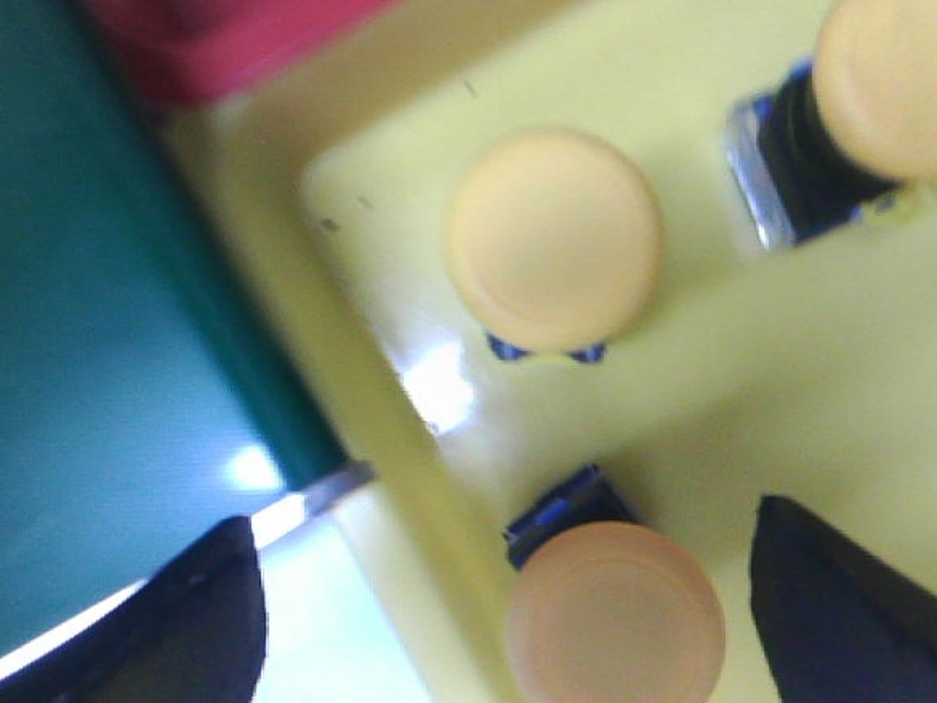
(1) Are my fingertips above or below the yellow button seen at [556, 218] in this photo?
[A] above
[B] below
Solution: [B]
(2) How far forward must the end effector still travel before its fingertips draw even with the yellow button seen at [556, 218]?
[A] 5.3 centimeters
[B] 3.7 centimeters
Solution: [B]
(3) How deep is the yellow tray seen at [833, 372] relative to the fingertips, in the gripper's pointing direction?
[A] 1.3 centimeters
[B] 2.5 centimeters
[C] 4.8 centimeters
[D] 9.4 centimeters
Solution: [D]
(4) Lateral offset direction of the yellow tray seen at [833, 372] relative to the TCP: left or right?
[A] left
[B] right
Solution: [B]
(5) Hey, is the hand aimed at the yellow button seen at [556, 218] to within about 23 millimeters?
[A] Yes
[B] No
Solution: [B]
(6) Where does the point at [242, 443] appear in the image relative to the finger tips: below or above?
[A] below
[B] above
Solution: [B]
